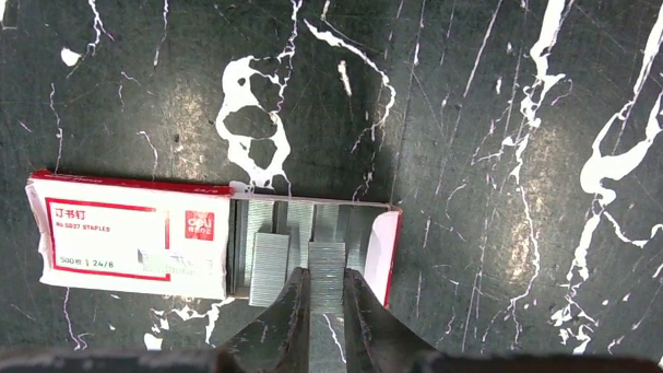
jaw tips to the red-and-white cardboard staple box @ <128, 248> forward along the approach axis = 1 centimeter
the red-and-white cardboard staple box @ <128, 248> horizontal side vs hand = left
